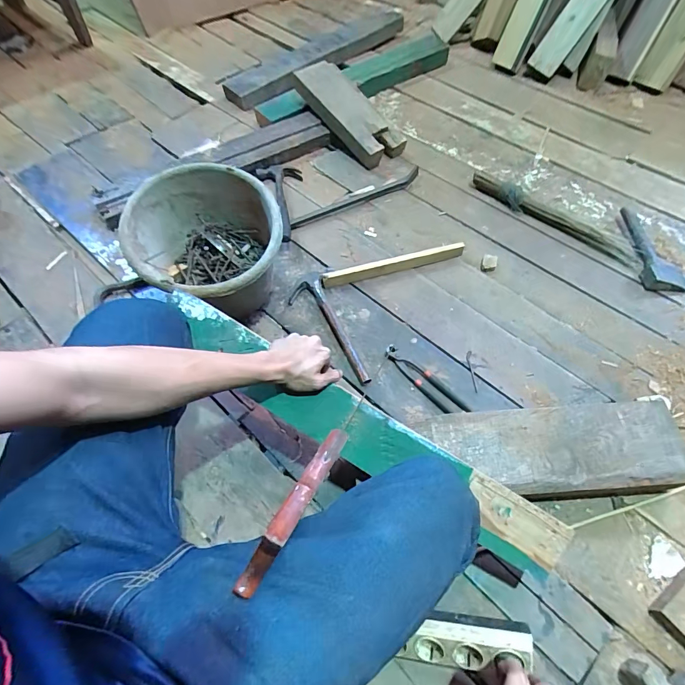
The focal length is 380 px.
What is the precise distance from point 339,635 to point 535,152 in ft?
4.17

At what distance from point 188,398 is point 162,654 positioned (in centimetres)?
25.3

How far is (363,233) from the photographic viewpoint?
1.03m

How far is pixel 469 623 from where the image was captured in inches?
19.43

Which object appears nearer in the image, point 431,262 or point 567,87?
point 431,262

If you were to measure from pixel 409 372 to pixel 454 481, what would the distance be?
345 millimetres

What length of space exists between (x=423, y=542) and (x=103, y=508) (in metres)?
0.34

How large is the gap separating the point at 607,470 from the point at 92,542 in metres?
0.71

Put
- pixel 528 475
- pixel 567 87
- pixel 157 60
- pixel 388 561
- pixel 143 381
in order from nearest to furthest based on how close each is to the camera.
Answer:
pixel 388 561 → pixel 143 381 → pixel 528 475 → pixel 567 87 → pixel 157 60

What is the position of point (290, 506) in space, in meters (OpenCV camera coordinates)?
(-0.046, 0.154, 0.351)

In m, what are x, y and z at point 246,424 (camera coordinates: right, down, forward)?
(-0.186, 0.168, 0.773)

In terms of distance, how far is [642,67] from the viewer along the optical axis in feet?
3.98

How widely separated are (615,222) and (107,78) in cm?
178.0

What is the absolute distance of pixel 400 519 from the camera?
41.6cm

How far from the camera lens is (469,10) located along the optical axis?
1.54 metres

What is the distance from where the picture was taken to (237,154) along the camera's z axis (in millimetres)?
1162

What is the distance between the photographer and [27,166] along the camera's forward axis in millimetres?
1275

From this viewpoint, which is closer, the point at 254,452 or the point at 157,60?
the point at 254,452

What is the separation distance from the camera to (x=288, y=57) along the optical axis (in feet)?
4.98

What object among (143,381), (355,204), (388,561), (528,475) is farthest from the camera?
(355,204)

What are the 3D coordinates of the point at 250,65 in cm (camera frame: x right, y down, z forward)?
(-33.0, -101.8, 156.0)

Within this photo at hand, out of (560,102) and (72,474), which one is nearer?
(72,474)

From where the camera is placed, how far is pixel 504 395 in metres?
0.75
